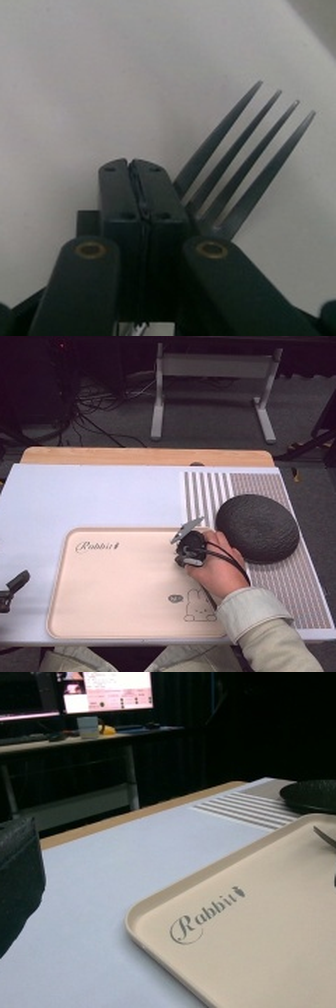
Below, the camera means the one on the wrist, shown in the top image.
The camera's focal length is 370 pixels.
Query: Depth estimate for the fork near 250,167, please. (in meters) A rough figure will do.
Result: 0.12 m
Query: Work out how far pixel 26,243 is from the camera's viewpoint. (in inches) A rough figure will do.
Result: 4 in
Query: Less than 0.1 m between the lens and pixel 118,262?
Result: Yes
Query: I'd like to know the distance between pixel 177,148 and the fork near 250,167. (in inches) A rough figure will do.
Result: 1 in
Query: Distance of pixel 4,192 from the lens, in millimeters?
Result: 107 mm
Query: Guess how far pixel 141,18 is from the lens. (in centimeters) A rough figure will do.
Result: 13 cm
